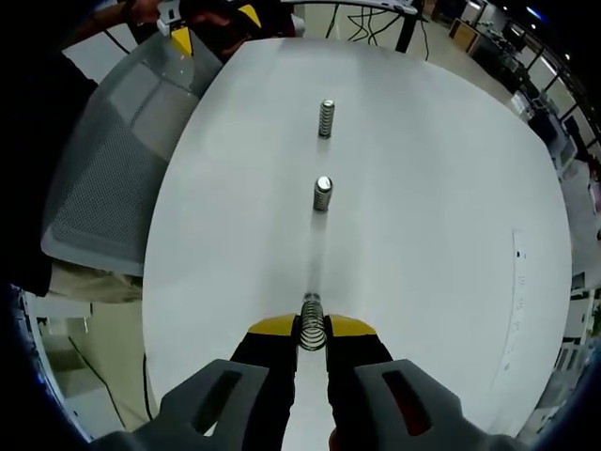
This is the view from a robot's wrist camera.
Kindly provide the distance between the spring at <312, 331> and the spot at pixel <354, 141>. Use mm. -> About 221 mm.
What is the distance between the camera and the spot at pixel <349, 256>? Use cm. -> About 20.0 cm.
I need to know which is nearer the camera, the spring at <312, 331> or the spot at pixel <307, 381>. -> The spring at <312, 331>.
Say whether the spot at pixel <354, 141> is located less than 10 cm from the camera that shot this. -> No.
